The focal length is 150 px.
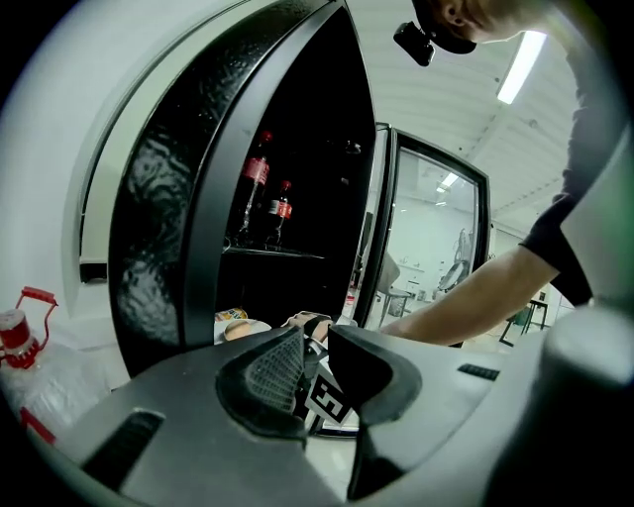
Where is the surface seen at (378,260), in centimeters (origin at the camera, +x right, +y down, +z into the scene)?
(15.3, 1.8, 34.9)

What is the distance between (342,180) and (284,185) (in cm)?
14.0

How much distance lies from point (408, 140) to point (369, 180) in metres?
0.17

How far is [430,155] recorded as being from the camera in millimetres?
313

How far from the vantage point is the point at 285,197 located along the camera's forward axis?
347 mm

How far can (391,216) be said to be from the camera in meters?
0.34

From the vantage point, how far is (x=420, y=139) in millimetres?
297

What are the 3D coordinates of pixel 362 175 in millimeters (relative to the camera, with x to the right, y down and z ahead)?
(111, -188, 329)

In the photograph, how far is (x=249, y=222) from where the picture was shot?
0.923 ft

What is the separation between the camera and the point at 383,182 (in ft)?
1.06

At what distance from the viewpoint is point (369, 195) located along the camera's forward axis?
33.3cm

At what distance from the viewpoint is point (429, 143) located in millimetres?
296

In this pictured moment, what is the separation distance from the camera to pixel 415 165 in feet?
1.09

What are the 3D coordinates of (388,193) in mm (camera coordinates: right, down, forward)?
(173, -144, 323)
